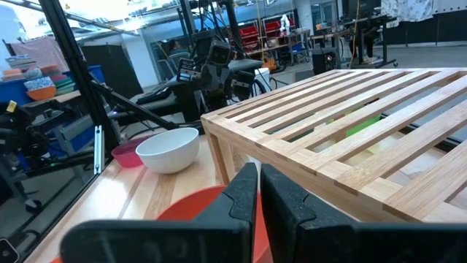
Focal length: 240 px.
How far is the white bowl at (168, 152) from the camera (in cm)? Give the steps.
Actual size ≈ 13.4 cm
Opposite edges: (142, 161), (199, 142)
Size in pixels = √((199 - 142)² + (161 - 142)²) = 60 px
Depth = focal length · actual size / size in pixels = 240 · 13.4 / 60 = 53.6 cm
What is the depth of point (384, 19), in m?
4.69
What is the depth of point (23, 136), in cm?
75.0
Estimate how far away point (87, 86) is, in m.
0.70
